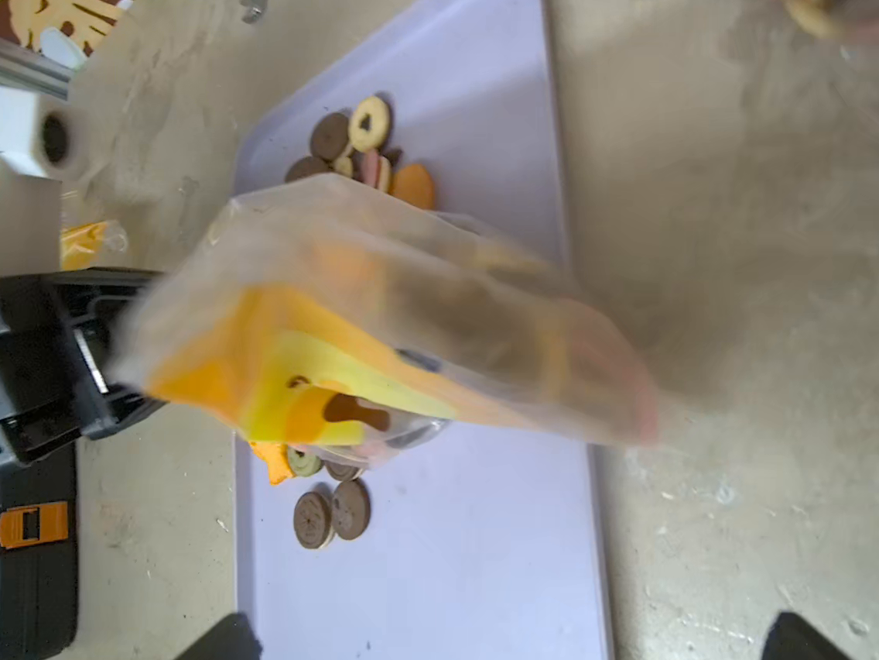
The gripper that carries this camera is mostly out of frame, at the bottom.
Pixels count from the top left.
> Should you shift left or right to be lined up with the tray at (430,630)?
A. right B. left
B.
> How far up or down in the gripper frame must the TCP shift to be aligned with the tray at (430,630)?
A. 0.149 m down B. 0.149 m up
A.
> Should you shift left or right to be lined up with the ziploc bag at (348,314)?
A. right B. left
B.
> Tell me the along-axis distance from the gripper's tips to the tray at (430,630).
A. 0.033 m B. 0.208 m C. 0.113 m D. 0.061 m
C.
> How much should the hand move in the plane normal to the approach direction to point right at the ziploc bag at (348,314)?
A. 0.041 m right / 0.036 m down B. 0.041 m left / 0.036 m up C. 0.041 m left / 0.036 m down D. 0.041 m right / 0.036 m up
B.
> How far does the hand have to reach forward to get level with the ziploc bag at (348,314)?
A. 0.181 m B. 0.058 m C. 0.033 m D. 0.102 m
B.
